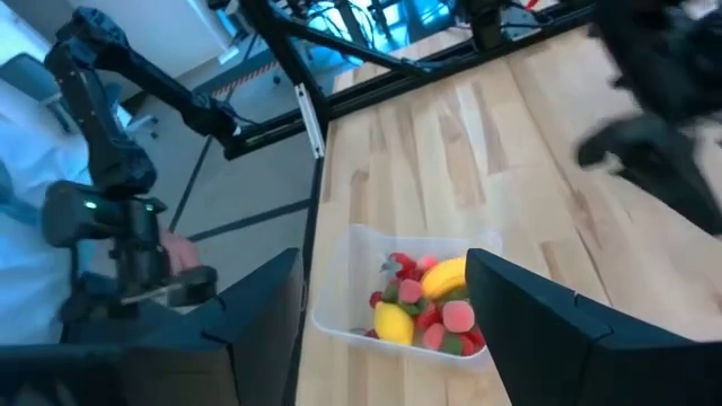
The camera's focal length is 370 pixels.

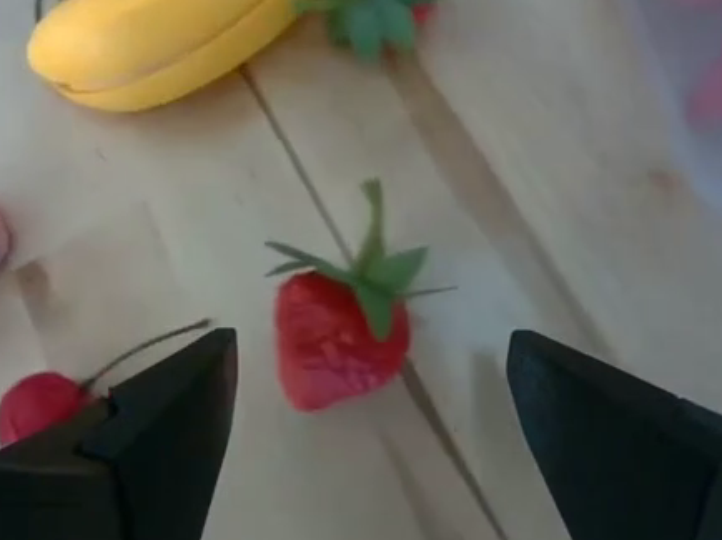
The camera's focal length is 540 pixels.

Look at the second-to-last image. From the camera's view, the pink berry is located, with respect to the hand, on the right.
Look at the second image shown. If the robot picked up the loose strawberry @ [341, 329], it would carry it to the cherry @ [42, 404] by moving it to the left in the frame.
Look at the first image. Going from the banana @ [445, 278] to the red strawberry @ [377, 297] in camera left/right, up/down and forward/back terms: 7.6 centimeters to the left, 3.1 centimeters down and 3.6 centimeters forward.
